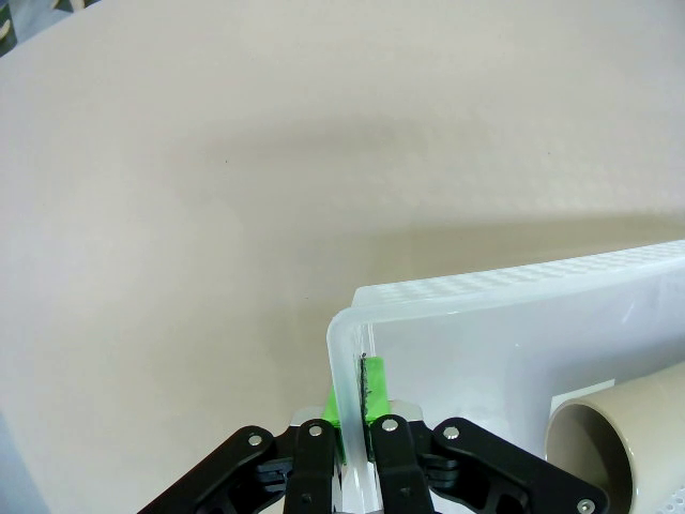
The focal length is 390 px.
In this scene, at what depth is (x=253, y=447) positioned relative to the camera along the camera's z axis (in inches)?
3.62

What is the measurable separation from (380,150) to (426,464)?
154 mm

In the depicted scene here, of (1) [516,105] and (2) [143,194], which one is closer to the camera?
(1) [516,105]

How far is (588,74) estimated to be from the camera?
0.575 feet

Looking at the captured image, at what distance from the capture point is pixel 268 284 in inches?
8.51

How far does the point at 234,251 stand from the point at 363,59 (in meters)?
0.13

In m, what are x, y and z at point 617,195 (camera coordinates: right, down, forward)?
(0.162, -0.040, 0.186)

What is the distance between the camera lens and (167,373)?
0.23 metres

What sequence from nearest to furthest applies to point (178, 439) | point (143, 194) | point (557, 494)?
1. point (557, 494)
2. point (143, 194)
3. point (178, 439)

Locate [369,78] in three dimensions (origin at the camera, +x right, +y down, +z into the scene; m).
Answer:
(0.015, -0.098, 0.191)

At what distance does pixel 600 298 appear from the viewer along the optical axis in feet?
0.62

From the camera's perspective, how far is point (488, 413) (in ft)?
0.67

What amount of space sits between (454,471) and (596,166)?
18.7cm

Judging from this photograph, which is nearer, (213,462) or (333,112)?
(213,462)

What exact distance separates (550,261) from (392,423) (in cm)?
14.6

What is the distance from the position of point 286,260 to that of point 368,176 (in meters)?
0.06

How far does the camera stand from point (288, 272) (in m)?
0.21

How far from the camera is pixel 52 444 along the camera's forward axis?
270 millimetres

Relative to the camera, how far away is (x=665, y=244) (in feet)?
0.58

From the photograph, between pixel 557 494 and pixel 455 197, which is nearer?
pixel 557 494

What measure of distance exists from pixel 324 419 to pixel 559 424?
15.4cm

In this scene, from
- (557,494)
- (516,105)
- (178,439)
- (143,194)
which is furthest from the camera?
(178,439)

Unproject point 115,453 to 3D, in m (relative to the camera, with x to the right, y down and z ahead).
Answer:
(-0.190, 0.160, 0.259)
